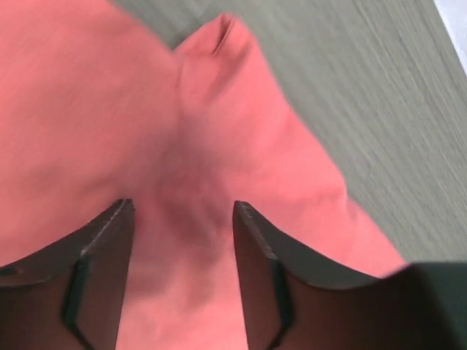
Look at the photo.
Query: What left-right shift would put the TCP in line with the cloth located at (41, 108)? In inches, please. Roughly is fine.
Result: 2in to the left
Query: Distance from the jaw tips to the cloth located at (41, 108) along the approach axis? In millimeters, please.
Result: 22mm
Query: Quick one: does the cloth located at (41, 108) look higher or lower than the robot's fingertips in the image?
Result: higher
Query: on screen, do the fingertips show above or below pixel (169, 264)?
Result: above
